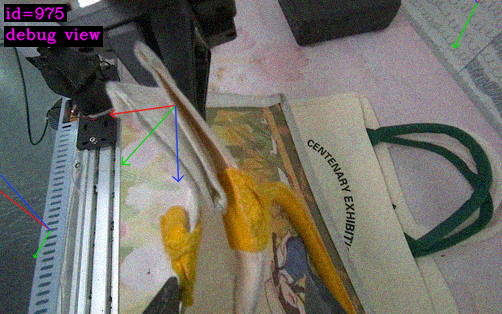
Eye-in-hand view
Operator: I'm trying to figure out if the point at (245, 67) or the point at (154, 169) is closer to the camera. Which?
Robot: point at (154, 169)
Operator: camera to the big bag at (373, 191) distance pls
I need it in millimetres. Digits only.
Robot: 387
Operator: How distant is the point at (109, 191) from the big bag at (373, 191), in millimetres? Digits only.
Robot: 461
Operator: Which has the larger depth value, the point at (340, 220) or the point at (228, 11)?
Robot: point at (340, 220)
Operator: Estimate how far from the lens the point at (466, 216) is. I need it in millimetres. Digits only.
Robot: 331
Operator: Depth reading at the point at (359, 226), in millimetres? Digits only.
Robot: 362
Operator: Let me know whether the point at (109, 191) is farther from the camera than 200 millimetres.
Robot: Yes
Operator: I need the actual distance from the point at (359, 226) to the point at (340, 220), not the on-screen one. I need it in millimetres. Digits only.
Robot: 30
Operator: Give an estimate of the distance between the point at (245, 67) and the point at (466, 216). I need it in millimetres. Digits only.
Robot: 456
